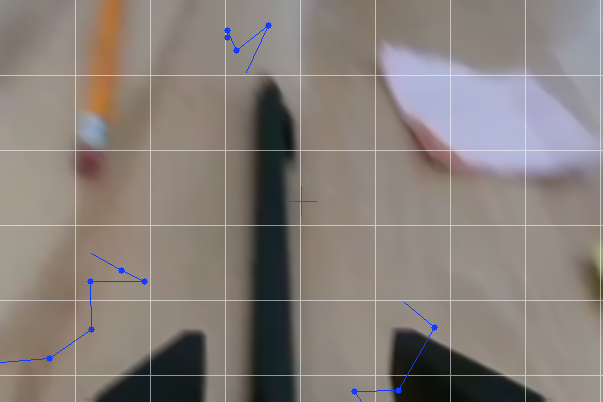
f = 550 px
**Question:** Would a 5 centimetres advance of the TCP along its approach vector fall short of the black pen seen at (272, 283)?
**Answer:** No.

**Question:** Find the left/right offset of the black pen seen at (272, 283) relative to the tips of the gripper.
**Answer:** 0.3 centimetres to the left.

